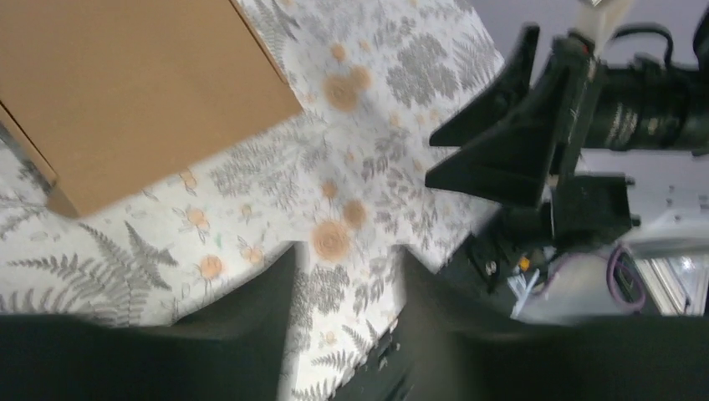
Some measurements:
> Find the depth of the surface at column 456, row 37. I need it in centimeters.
57.2 centimeters
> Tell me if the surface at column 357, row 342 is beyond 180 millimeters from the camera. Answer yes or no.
Yes
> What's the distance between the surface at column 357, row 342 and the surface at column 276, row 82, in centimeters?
26.0 centimeters
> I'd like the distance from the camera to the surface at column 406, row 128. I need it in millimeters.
460 millimeters
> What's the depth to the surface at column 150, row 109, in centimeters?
26.8 centimeters
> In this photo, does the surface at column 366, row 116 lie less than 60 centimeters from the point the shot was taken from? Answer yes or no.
Yes
